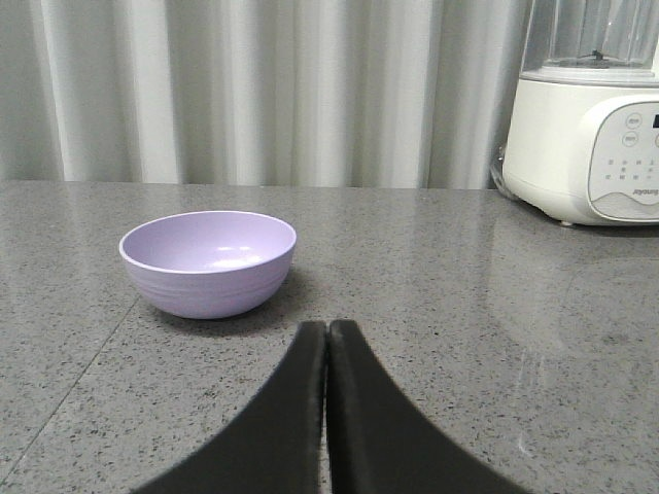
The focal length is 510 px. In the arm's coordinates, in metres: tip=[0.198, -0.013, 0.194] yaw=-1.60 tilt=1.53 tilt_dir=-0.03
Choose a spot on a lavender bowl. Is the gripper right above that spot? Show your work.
Lavender bowl: at (241, 247)
Spot straight below the gripper: below the image
Offset right in the image ≈ -0.072 m
Offset up in the image ≈ 0.316 m
Image right, in the arm's axes = (cos(yaw), sin(yaw)) = (cos(-1.60), sin(-1.60)) = (-0.029, -1.000)
Image up, in the arm's axes = (-sin(yaw), cos(yaw)) = (1.000, -0.029)
Move = offset right · image right + offset up · image up = -0.072 · (-0.029, -1.000) + 0.316 · (1.000, -0.029) = (0.318, 0.063) m
Target = tip + move = (0.198, -0.013) + (0.318, 0.063) = (0.516, 0.050) m
Distance to move = √(0.318² + 0.063²) = 0.324 m
Lined up (within 0.02 m)? 0.324 ≥ 0.02, so no
